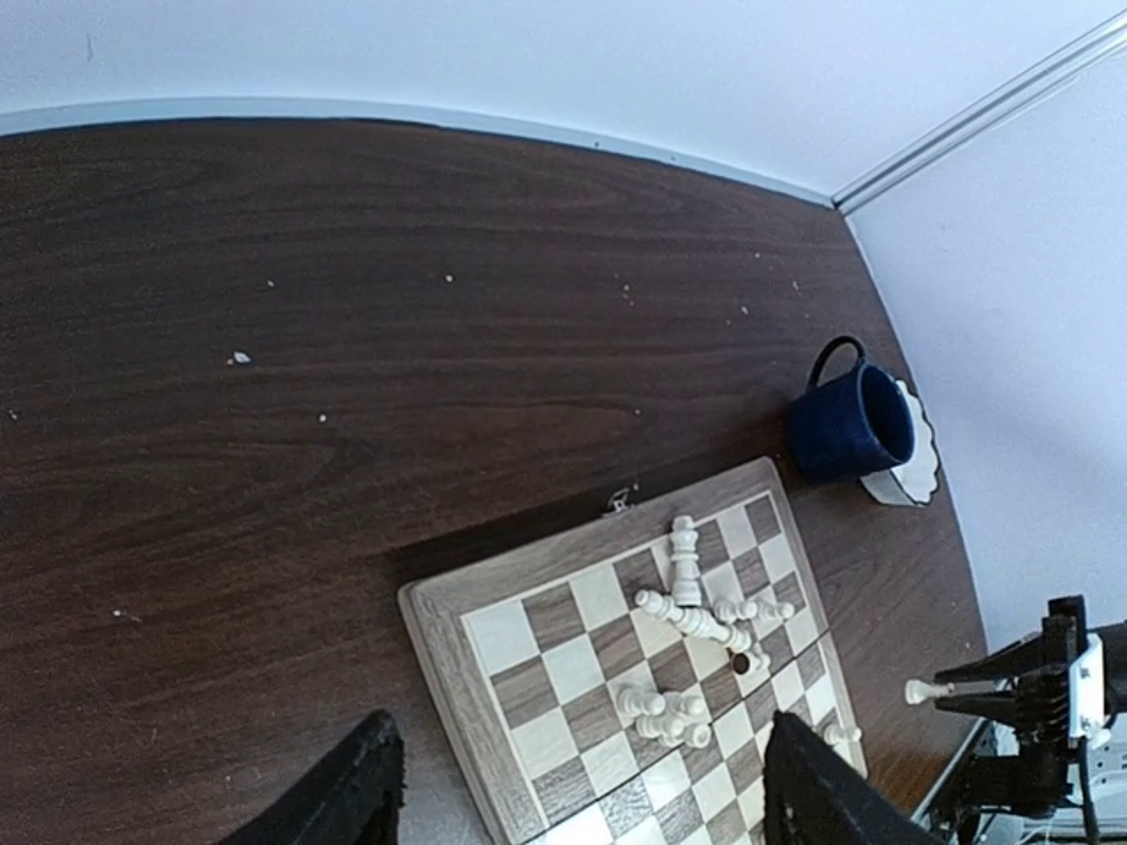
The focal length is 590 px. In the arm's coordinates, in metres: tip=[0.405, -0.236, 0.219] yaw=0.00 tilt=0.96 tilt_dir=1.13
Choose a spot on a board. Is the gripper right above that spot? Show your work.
Board: at (530, 634)
Spot straight below the gripper: (358, 693)
Error right in the picture: about 0.081 m
Error up in the picture: about 0.036 m
Picture right, in the arm's axes = (cos(yaw), sin(yaw)) = (cos(0.00), sin(0.00)) = (1.000, 0.000)
Picture up, in the arm's axes = (-sin(yaw), cos(yaw)) = (0.000, 1.000)
Move = error right * picture right + error up * picture up = 0.081 * (1.000, 0.000) + 0.036 * (0.000, 1.000) = (0.081, 0.036) m
Target = tip + move = (0.405, -0.236) + (0.081, 0.036) = (0.486, -0.200) m
Distance to move = sqrt(0.081^2 + 0.036^2) = 0.089 m
Lined up (within 0.02 m)? 0.089 >= 0.02, so no
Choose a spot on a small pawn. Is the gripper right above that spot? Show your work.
Small pawn: at (918, 690)
Spot straight below the gripper: (358, 693)
Error right in the picture: about 0.315 m
Error up in the picture: about -0.009 m
Picture right, in the arm's axes = (cos(yaw), sin(yaw)) = (cos(0.00), sin(0.00)) = (1.000, 0.000)
Picture up, in the arm's axes = (-sin(yaw), cos(yaw)) = (0.000, 1.000)
Move = error right * picture right + error up * picture up = 0.315 * (1.000, 0.000) + (-0.009) * (0.000, 1.000) = (0.315, -0.009) m
Target = tip + move = (0.405, -0.236) + (0.315, -0.009) = (0.720, -0.245) m
Distance to move = sqrt(0.315^2 + (-0.009)^2) = 0.315 m
Lined up (within 0.02 m)? 0.315 >= 0.02, so no
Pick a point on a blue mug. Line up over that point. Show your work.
Blue mug: at (851, 430)
Spot straight below the gripper: (358, 693)
Error right in the picture: about 0.327 m
Error up in the picture: about 0.192 m
Picture right, in the arm's axes = (cos(yaw), sin(yaw)) = (cos(0.00), sin(0.00)) = (1.000, 0.000)
Picture up, in the arm's axes = (-sin(yaw), cos(yaw)) = (0.000, 1.000)
Move = error right * picture right + error up * picture up = 0.327 * (1.000, 0.000) + 0.192 * (0.000, 1.000) = (0.327, 0.192) m
Target = tip + move = (0.405, -0.236) + (0.327, 0.192) = (0.732, -0.044) m
Distance to move = sqrt(0.327^2 + 0.192^2) = 0.379 m
Lined up already (within 0.02 m)? 0.379 >= 0.02, so no
